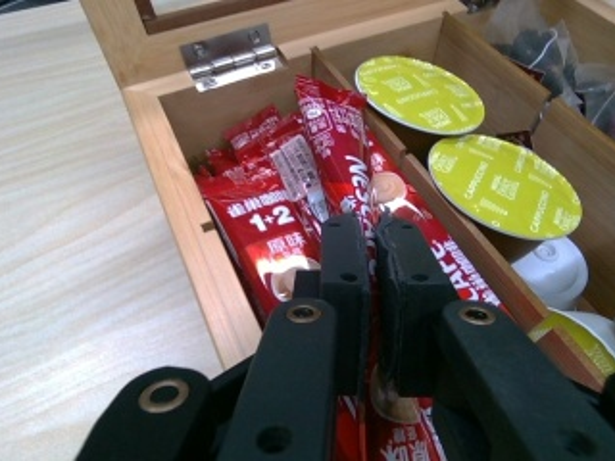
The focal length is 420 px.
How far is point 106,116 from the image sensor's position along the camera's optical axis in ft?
0.890

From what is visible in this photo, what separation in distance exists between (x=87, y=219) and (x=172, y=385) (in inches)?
7.48

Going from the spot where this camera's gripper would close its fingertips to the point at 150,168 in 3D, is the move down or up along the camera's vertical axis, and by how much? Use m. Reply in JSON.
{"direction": "up", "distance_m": 0.027}

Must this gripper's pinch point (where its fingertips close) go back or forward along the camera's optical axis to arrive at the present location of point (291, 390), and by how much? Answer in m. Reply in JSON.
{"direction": "back", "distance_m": 0.056}

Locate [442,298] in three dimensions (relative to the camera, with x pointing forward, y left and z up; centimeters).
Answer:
(7.7, -2.6, -1.3)

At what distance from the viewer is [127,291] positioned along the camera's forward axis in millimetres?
199

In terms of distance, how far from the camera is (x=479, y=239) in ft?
0.396

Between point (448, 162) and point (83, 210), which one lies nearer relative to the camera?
point (448, 162)

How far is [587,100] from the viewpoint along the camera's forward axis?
0.183m

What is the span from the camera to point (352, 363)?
0.081m

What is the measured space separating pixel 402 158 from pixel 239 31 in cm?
8.8

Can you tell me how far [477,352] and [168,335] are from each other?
154 millimetres

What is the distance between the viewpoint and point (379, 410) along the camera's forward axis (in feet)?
0.291

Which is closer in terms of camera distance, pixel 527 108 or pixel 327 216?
pixel 327 216

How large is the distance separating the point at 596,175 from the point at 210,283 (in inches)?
5.68

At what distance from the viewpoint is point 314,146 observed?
0.407 ft

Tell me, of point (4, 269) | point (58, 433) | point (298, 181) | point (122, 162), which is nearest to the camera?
point (298, 181)

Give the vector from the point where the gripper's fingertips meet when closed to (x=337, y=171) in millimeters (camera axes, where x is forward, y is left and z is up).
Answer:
(1, 9, 22)

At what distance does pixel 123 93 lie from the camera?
0.164 metres

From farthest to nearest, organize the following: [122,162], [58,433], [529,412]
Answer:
[122,162] > [58,433] > [529,412]

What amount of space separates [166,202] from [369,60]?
0.334ft

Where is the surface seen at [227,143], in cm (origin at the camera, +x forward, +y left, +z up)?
(18.9, 3.5, 3.9)

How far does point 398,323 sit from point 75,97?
28.7 centimetres

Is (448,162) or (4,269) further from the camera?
(4,269)

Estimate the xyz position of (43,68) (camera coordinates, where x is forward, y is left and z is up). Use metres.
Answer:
(0.304, 0.187, 0.115)

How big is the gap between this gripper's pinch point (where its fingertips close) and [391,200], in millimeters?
24

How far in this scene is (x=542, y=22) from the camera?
19.3 cm
